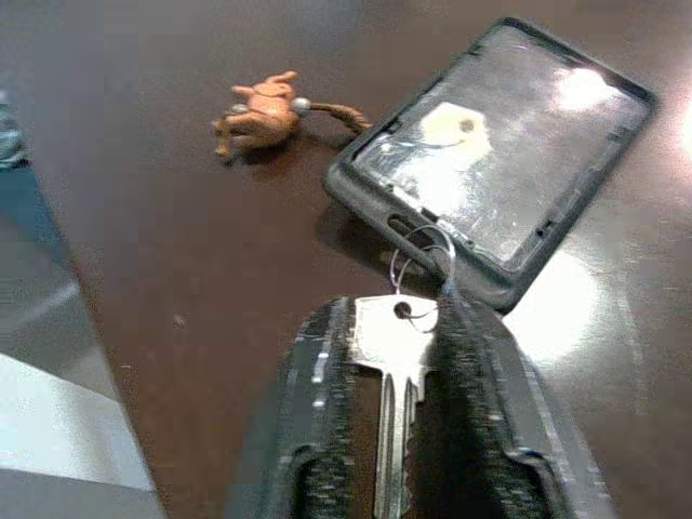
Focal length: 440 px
How far does the spot at pixel (461,231) lie from the point of view of this shot? Answer in a sentence.
Answer:
The spot at pixel (461,231) has a depth from the camera of 4.8 inches.
Say how far the spot at pixel (461,231) is from the spot at pixel (116,115). Answer in a sentence.
Answer:
The straight-line distance between the spot at pixel (461,231) and the spot at pixel (116,115) is 6.0 inches.
How far is the spot at pixel (636,280) from where the picture was taken? Answer in a sentence.
Answer:
In this image, the depth of the spot at pixel (636,280) is roughly 4.6 inches.
Find the distance between the spot at pixel (357,482) and the spot at pixel (636,280). Answer in a sentence.
Answer:
Between the spot at pixel (357,482) and the spot at pixel (636,280), the distance is 3.5 inches.
Give me the range from the camera to the spot at pixel (294,131). Answer in a sentence.
Answer:
From the viewpoint of this photo, the spot at pixel (294,131) is 6.3 inches away.
